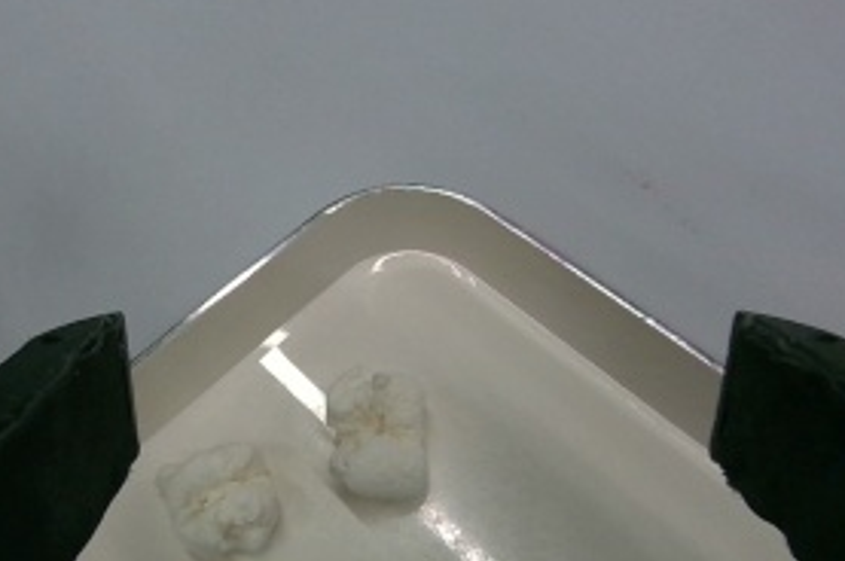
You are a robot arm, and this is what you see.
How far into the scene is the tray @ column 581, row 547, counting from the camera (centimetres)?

~13.1 cm.

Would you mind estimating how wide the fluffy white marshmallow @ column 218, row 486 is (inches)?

~0.8 in.

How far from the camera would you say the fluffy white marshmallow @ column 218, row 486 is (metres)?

~0.134 m.

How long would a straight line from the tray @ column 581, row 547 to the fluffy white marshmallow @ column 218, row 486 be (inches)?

~2.9 in.

